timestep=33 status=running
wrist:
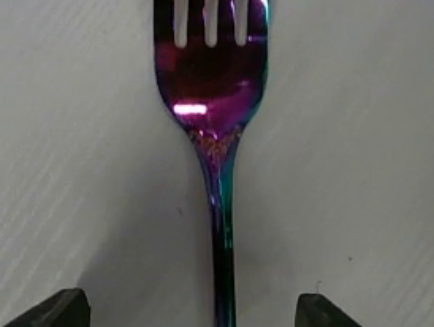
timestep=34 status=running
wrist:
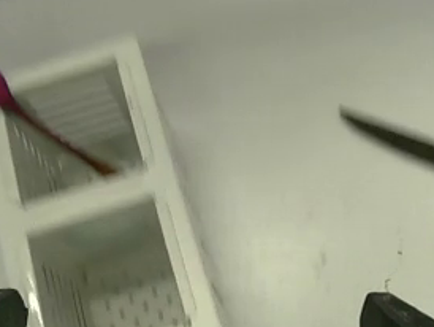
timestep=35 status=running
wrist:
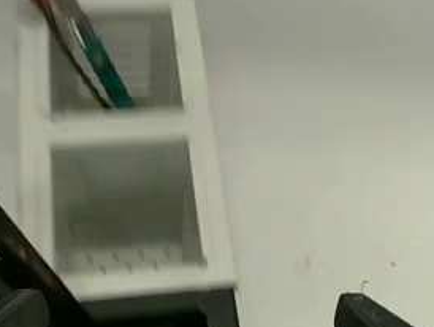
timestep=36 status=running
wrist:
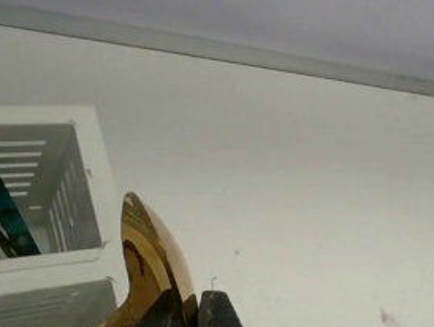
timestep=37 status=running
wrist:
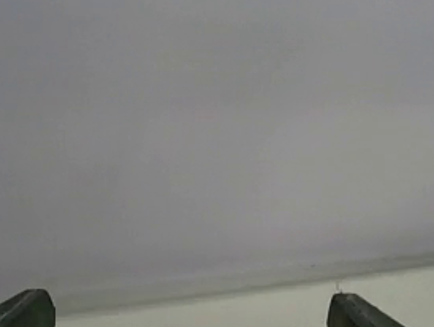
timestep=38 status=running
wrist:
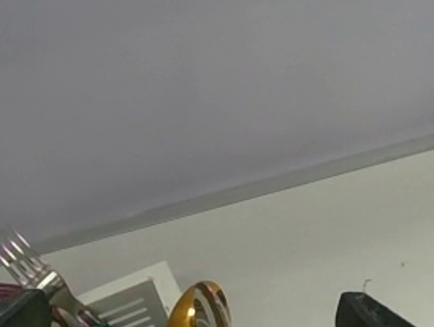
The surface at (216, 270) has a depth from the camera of sixty-one centimetres.
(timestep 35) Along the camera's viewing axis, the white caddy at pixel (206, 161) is thirty-four centimetres out.
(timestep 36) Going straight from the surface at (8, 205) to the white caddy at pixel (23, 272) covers six centimetres.
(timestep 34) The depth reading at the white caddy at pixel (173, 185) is thirty-four centimetres.
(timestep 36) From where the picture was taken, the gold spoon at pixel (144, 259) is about fifteen centimetres away.
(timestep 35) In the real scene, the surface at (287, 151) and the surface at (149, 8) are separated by seventeen centimetres, point to point.
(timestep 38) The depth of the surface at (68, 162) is sixty-two centimetres.
